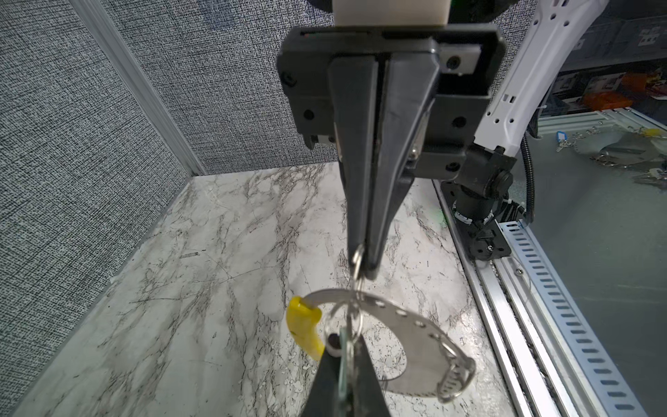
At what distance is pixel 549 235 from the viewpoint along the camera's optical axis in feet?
1.386

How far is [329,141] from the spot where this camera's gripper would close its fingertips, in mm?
113

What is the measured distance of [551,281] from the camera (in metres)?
0.366

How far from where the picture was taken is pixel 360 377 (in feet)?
0.230

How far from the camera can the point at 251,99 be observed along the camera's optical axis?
0.641 metres

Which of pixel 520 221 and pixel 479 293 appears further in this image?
pixel 520 221

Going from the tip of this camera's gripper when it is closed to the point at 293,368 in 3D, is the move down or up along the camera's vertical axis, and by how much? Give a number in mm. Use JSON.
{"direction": "down", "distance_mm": 157}

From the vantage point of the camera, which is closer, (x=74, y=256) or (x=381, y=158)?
(x=381, y=158)

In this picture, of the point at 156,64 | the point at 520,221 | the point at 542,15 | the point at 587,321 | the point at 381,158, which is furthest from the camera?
the point at 156,64

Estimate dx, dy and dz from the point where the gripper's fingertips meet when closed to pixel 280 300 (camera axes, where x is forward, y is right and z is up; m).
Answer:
(0.316, -0.109, -0.091)

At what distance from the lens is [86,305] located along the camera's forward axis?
475 mm

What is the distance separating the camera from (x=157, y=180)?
65.9 centimetres

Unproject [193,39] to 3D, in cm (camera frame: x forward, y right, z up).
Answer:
(55.1, -35.6, 38.8)

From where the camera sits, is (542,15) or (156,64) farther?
(156,64)

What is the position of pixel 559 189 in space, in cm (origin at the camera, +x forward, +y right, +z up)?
(49.3, 45.6, 5.1)

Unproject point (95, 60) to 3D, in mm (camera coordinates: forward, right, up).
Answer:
(531, -566, 326)

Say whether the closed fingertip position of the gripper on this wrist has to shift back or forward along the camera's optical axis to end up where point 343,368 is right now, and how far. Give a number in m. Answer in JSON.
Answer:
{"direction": "back", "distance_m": 0.021}

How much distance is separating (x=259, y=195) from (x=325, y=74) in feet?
1.825

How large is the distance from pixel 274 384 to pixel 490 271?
37.5 cm

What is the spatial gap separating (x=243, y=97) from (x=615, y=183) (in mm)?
883

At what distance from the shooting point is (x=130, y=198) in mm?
583

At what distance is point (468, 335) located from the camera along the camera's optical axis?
1.096ft

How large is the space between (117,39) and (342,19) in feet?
2.483

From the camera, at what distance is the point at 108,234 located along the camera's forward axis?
52.9 centimetres

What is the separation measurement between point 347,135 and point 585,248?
1.704ft

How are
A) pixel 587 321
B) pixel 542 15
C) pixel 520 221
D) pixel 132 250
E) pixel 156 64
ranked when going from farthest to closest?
pixel 156 64
pixel 132 250
pixel 520 221
pixel 587 321
pixel 542 15

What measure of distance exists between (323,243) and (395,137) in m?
0.410
